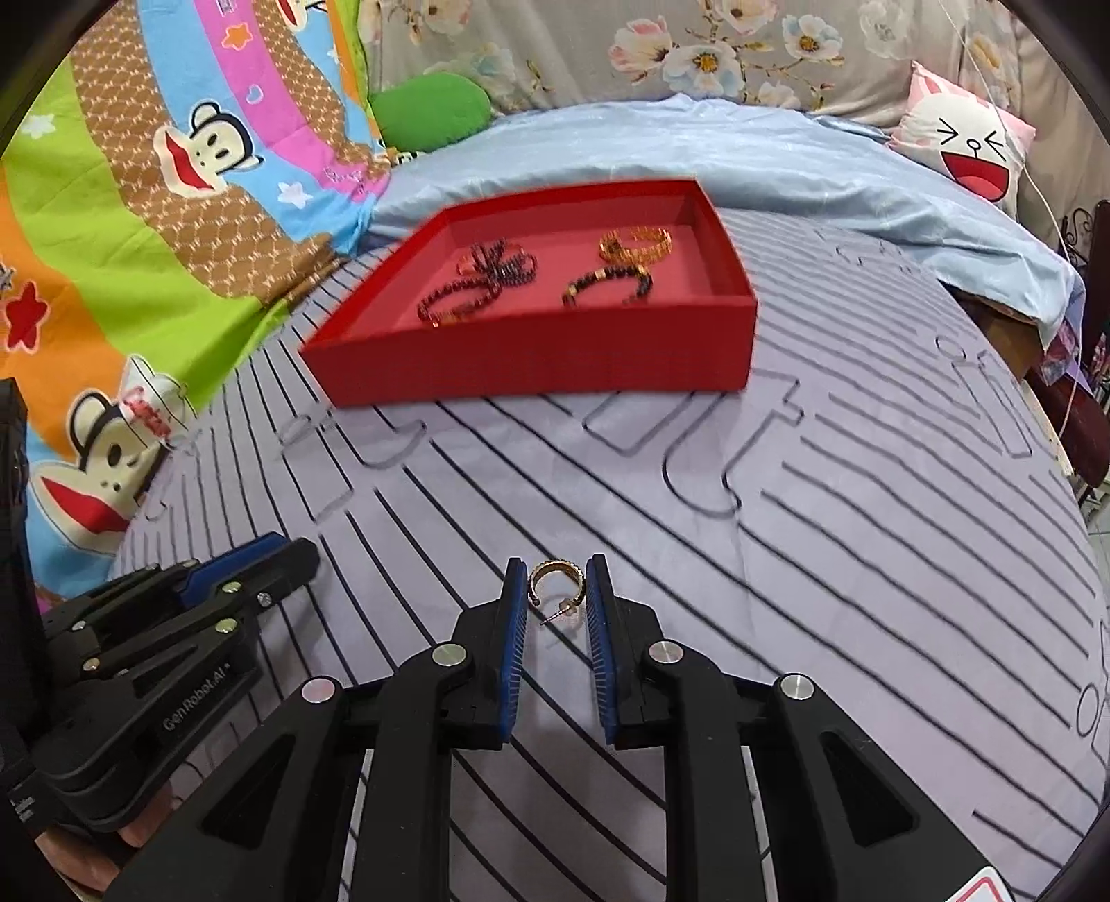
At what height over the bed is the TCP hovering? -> Roughly 2.1cm.
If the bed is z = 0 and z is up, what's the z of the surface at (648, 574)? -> Roughly 0.0cm.
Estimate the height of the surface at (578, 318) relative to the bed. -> Roughly 4.7cm.
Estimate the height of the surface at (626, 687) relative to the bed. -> Roughly 6.0cm.
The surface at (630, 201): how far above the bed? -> Roughly 2.5cm.
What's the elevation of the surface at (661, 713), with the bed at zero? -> Roughly 6.1cm.
